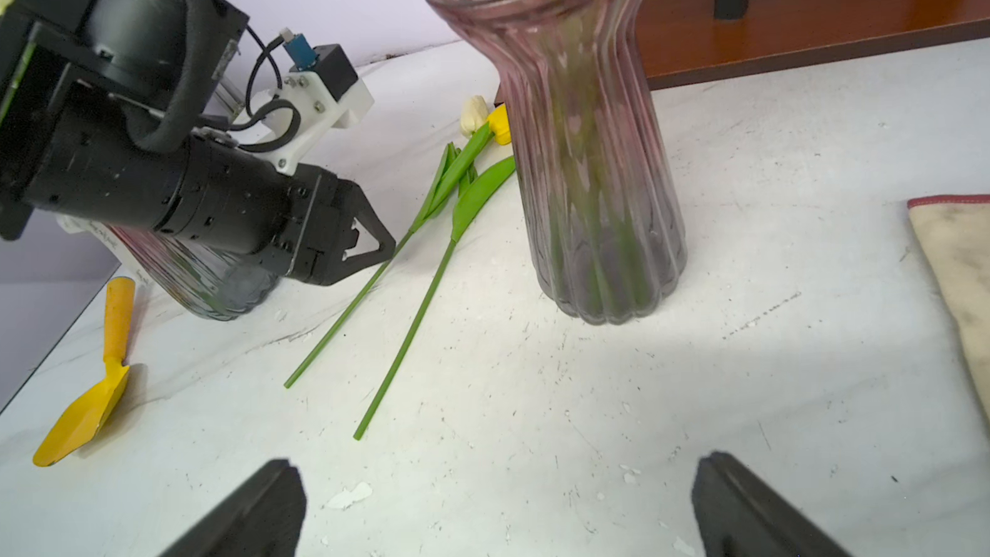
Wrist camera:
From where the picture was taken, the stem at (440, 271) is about 36.4cm away.
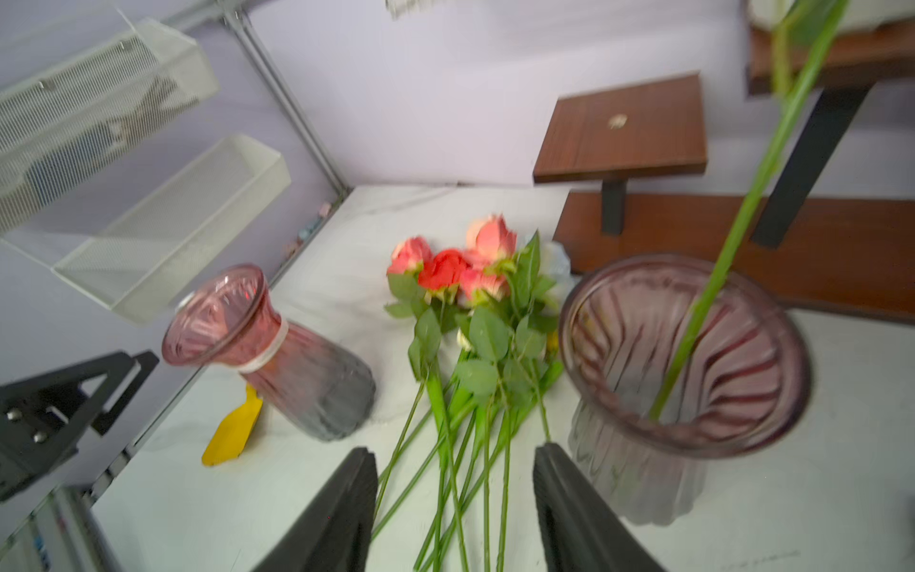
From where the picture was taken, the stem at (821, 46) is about 11.6cm away.
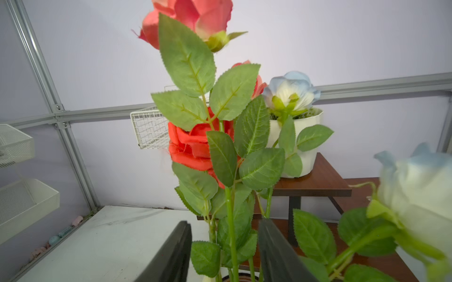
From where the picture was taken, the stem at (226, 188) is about 15.6cm away.
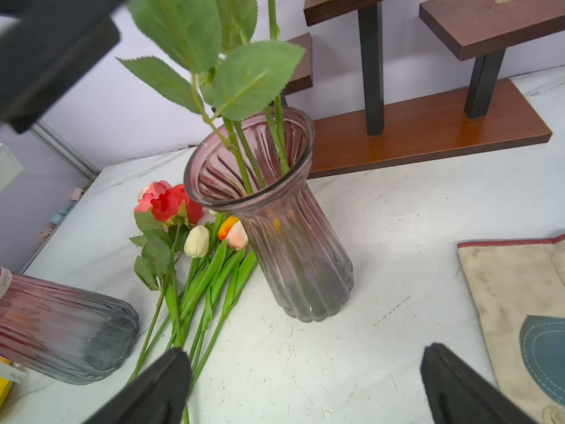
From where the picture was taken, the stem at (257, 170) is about 19.9cm away.
